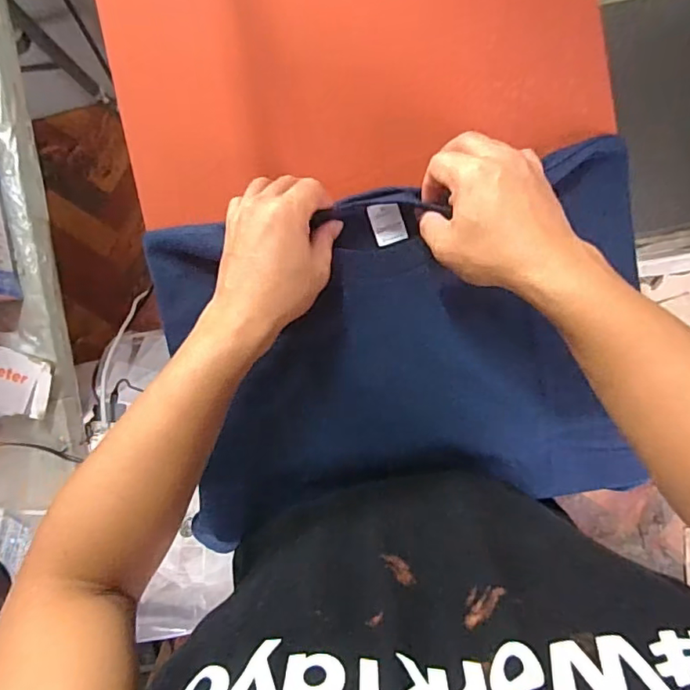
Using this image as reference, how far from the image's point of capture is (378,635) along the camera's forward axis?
241 millimetres

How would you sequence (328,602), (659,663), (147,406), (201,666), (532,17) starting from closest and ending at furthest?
(659,663) → (201,666) → (328,602) → (147,406) → (532,17)

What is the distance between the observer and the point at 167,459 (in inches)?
13.30

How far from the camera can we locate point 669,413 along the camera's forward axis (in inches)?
12.96

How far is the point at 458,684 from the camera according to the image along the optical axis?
218 mm

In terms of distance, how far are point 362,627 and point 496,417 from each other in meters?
0.261

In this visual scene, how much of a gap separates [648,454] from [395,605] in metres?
0.192

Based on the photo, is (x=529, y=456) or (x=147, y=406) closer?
(x=147, y=406)

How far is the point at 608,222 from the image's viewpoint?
0.461 m

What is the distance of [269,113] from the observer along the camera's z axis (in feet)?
1.524

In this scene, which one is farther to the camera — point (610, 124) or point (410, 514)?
point (610, 124)

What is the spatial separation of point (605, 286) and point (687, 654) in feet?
0.691

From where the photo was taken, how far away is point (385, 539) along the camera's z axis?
32.9 centimetres

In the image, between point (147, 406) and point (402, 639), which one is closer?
point (402, 639)

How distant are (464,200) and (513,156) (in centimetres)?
4.4

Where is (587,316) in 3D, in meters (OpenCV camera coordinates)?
(0.147, -0.016, 0.343)

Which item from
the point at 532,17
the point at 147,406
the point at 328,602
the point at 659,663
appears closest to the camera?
the point at 659,663

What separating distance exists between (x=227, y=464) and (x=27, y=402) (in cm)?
28.3

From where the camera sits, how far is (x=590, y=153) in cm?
45.6

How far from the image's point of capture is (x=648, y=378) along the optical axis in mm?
332

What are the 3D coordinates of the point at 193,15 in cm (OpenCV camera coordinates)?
(-12.6, -26.9, 45.0)

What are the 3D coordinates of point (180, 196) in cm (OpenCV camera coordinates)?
(-14.2, -12.5, 45.3)

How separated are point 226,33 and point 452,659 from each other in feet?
1.570
